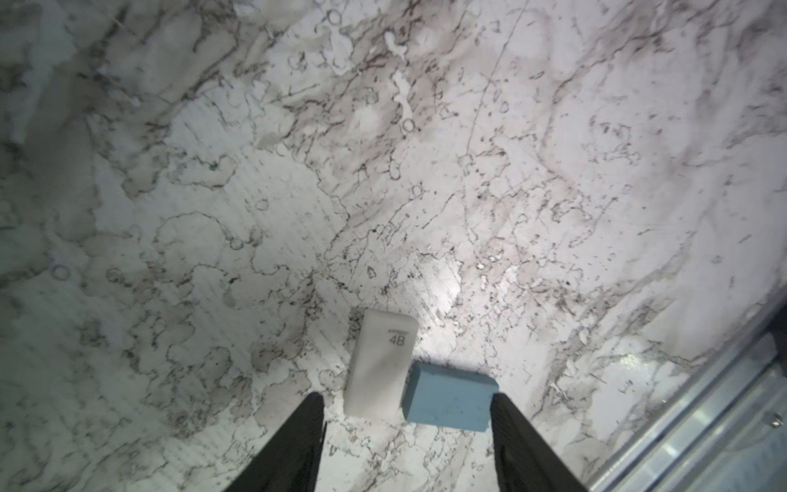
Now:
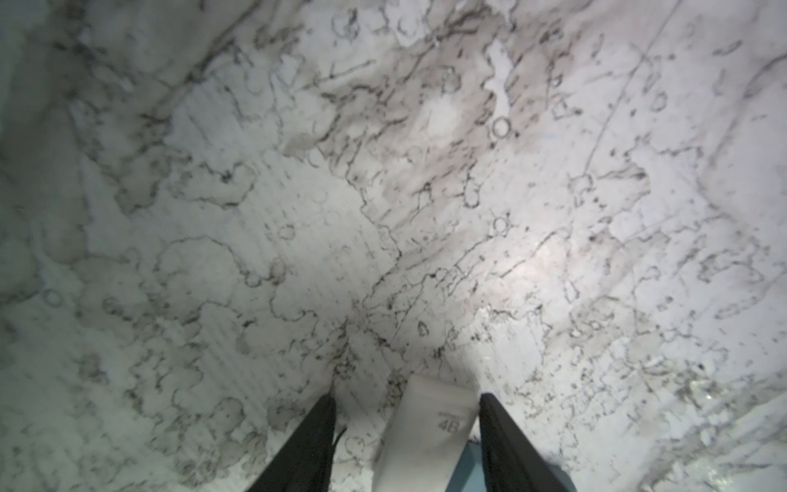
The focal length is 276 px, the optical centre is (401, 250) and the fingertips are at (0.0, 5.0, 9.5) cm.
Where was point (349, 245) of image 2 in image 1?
[310, 212]
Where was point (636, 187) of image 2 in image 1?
[501, 161]
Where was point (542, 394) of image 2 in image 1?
[464, 316]
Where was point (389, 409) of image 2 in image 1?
[351, 341]
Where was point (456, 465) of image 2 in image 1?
[405, 383]
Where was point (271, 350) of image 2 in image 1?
[253, 301]
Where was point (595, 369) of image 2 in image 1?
[498, 292]
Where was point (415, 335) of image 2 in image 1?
[366, 278]
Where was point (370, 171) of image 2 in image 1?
[322, 158]
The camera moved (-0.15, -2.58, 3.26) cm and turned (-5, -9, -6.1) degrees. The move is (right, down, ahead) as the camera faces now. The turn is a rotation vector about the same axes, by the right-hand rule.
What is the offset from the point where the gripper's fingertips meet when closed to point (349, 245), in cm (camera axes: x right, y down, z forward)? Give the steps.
In image 1: (310, 212)
Lens distortion: small
Without the rotation = (310, 212) rotated by (5, 9, 6.1) degrees = (361, 182)
Disparity in y = 182 - 245 = -63 px
Pixels from centre = 182 - 250 = -68 px
Depth = (focal length × move down - pixels from centre × move ahead) / disparity = (276 × (-2.58) - (-68) × 3.26) / (-63) = (-712.08 - (-221.68)) / (-63) = -490.4 / (-63) = 7.8 cm
Right of the camera = (x - centre x) × depth / focal length = (349 - 401) × 7.8 / 276 = -1.5 cm
Down from the camera = (y - centre y) × depth / focal length = (245 - 250) × 7.8 / 276 = -0.1 cm
From the fingertips = (right, down, depth) - fingertips = (-1.5, -0.1, 7.8) - (0.0, 5.0, 9.5) = (-1.5, -5.1, -1.7) cm
Between the fingers? no
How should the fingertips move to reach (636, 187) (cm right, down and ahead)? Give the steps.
In image 1: (501, 161)
Lens distortion: small
Without the rotation = (501, 161) rotated by (5, 9, 6.1) degrees = (569, 140)
Disparity in x = 569 - 636 = -67 px
Pixels from centre = 569 - 401 = 168 px
Depth = (focal length × move right - pixels from centre × move ahead) / disparity = (276 × (-0.15) - 168 × 3.26) / (-67) = (-41.4 - 547.68) / (-67) = -589.08 / (-67) = 8.8 cm
Right of the camera = (x - centre x) × depth / focal length = (636 - 401) × 8.8 / 276 = 7.5 cm
Down from the camera = (y - centre y) × depth / focal length = (187 - 250) × 8.8 / 276 = -2.0 cm
From the fingertips = (right, down, depth) - fingertips = (7.5, -2.0, 8.8) - (0.0, 5.0, 9.5) = (7.5, -7.0, -0.7) cm
Between the fingers? no
